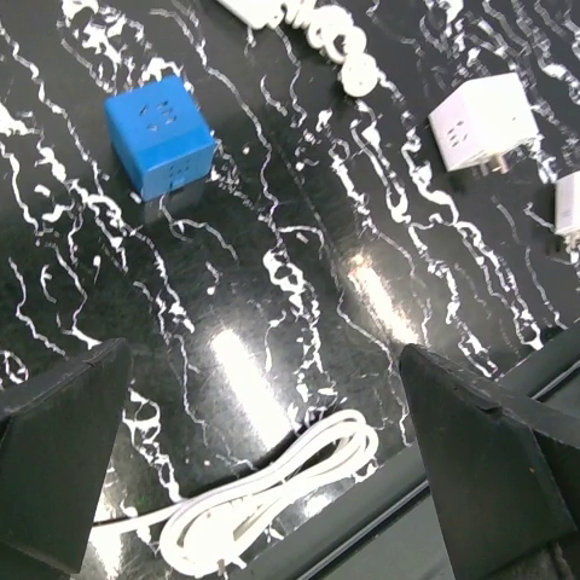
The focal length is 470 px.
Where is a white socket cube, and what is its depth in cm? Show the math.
Position in the image: (486, 120)
Edge pixels: (467, 81), (496, 158)
Size in pixels = √((496 - 467)² + (158 - 81)²) = 82 px
Physical size ≈ 7.2 cm
Distance = focal length × physical size / size in pixels = 470 × 7.2 / 82 = 41.3 cm
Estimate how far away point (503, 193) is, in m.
0.46
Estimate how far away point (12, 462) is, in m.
0.08
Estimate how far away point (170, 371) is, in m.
0.36
